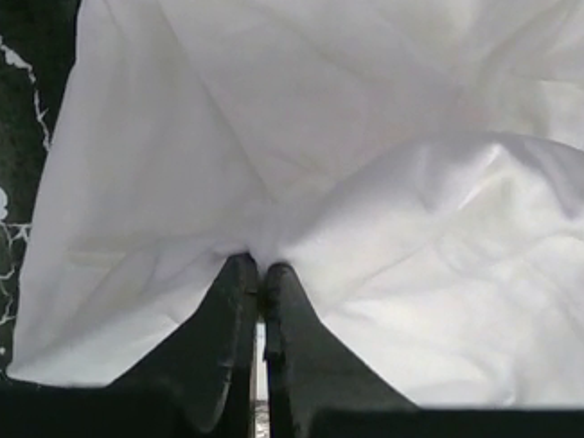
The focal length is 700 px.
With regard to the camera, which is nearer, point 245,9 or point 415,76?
point 245,9

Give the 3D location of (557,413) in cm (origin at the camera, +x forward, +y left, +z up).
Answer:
(3.4, -1.3, -0.9)

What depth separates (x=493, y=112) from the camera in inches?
10.82

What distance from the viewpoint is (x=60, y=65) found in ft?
0.778

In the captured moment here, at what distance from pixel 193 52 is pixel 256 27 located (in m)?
0.024

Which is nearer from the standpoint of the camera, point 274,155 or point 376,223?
point 376,223

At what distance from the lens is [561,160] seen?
18.3 cm

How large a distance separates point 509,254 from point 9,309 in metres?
0.184

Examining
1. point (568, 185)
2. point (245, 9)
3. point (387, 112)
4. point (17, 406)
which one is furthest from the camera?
point (387, 112)

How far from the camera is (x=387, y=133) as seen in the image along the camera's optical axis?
0.857 ft

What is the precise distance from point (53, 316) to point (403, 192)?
148 mm

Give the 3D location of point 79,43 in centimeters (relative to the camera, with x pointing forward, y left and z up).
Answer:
(23.5, 7.3, 6.0)

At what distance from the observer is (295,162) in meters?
0.252

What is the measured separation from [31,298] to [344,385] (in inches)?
7.82

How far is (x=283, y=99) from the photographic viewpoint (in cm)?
24.9

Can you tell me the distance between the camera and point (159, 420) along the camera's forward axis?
0.038 metres

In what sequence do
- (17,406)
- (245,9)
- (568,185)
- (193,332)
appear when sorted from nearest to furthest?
(17,406), (193,332), (568,185), (245,9)

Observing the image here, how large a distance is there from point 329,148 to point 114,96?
0.259 feet

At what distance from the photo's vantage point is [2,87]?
9.21 inches

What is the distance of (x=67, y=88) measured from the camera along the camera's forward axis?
0.785 feet

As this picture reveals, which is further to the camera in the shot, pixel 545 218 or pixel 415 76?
pixel 415 76

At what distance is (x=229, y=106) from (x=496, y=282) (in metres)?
0.108

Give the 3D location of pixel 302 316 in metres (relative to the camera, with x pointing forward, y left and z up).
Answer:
(0.108, -0.002, -0.015)
